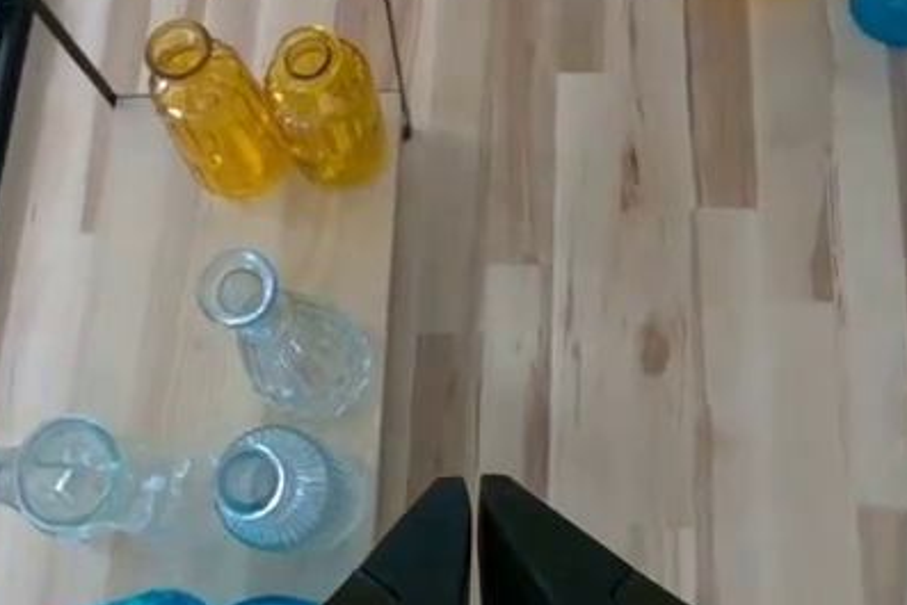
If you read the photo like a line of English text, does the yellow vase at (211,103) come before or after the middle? before
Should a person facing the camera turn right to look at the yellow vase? yes
